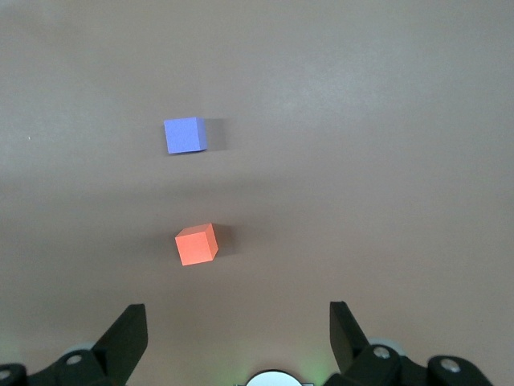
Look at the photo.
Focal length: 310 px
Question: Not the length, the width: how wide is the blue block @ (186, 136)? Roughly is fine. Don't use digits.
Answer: Three inches

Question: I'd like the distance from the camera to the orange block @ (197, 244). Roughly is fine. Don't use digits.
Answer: Twenty-four inches

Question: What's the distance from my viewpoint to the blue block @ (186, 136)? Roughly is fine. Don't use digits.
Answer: Twenty-two inches

